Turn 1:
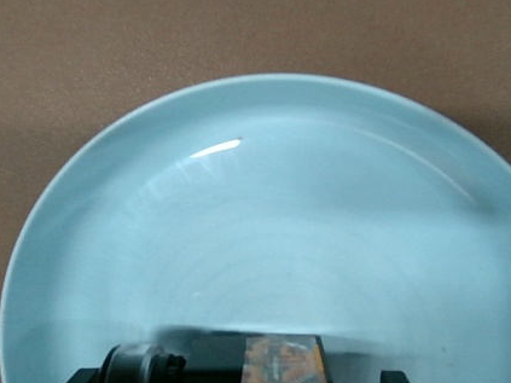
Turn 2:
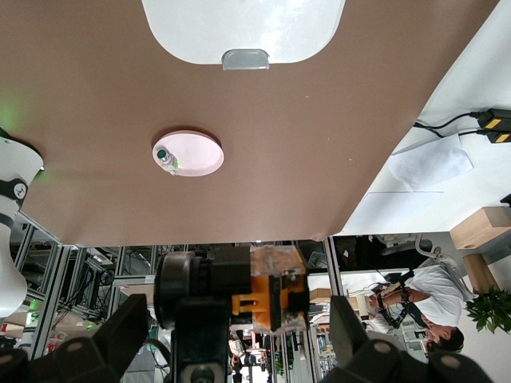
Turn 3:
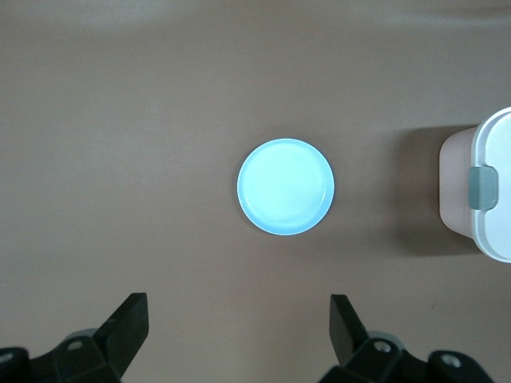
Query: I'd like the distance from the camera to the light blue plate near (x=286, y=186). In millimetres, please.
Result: 606 millimeters.
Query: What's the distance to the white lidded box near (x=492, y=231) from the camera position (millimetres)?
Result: 466 millimeters.
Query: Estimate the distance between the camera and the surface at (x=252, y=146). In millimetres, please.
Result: 606 millimeters.
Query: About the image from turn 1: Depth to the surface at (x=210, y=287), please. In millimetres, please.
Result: 155 millimeters.
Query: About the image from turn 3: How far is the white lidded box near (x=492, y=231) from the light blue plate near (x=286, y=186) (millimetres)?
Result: 338 millimeters.
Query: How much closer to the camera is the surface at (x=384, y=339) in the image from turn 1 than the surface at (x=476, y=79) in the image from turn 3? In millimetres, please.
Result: 454 millimeters.
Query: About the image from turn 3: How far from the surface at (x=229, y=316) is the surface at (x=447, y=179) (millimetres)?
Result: 500 millimeters.
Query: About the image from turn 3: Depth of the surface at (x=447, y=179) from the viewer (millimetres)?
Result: 577 millimeters.
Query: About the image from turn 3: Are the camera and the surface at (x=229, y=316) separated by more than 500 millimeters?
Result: Yes.
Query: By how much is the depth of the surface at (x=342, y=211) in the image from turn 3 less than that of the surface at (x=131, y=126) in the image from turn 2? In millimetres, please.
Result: 119 millimeters.
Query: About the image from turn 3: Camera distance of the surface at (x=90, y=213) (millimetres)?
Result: 612 millimeters.
